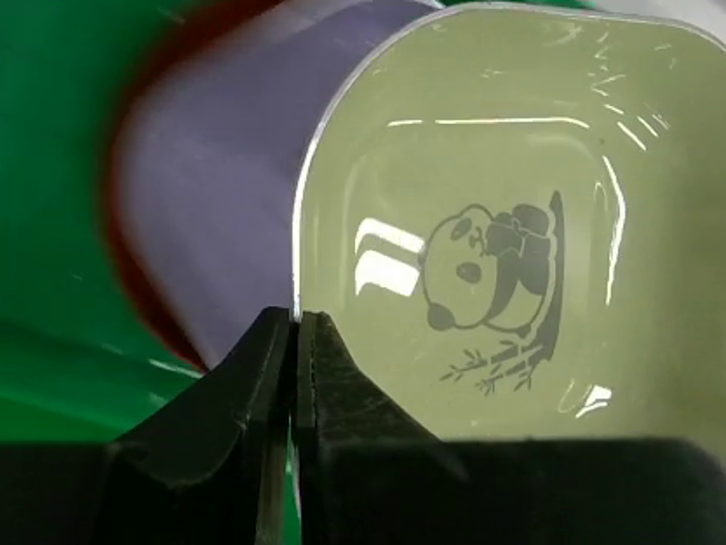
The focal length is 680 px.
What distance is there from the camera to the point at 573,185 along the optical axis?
0.202 m

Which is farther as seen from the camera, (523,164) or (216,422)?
(523,164)

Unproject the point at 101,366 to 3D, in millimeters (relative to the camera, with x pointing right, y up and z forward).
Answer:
(-111, -40, 285)

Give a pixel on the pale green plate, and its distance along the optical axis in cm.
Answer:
(544,239), 20.3 cm

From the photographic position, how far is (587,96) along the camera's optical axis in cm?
19.1

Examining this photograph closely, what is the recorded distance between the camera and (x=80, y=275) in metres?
0.274

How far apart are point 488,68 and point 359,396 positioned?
4.50 inches

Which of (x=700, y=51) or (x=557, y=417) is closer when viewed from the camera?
(x=700, y=51)

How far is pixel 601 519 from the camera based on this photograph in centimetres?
3.2

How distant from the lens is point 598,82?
7.41 inches

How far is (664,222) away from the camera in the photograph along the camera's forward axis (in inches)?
8.20

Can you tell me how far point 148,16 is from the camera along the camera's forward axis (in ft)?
0.849

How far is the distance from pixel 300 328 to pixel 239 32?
16.7 centimetres

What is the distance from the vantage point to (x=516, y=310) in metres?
0.203

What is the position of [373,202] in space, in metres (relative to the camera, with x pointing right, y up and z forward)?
(0.003, 0.019, 0.186)

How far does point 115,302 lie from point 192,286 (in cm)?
5.6

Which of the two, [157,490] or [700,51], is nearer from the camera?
[157,490]

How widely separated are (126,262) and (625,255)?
17.4 cm
